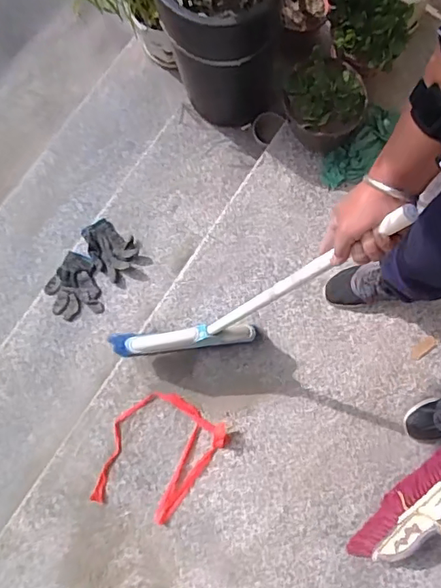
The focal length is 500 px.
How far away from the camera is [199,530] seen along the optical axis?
1.228 meters

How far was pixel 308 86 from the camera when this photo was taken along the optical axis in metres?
1.134

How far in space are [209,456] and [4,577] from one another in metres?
0.516

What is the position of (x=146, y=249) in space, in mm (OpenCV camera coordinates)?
(-184, -126, 1469)

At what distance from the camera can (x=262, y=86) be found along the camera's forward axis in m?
1.481

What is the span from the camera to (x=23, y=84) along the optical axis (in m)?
1.822

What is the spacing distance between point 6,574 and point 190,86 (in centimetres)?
128.7

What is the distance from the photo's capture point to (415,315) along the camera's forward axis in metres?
1.229

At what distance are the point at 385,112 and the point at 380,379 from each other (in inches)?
27.74

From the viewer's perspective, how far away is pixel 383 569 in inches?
45.47

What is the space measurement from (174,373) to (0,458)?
1.739ft

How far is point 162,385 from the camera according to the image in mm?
1269

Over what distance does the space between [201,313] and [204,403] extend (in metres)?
0.223

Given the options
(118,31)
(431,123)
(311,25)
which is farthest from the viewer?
(118,31)

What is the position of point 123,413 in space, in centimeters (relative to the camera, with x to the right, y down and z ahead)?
(-20.9, 28.6, 127.5)

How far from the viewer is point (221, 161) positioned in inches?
58.48

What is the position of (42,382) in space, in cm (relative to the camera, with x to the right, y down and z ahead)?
(-44.1, 23.4, 145.1)

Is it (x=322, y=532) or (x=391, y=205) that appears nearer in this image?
(x=391, y=205)

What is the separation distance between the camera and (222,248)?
1.306 meters

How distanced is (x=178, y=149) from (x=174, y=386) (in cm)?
69.4

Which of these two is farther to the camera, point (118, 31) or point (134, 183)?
point (118, 31)

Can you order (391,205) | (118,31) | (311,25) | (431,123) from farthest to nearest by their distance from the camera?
(118,31) → (311,25) → (391,205) → (431,123)
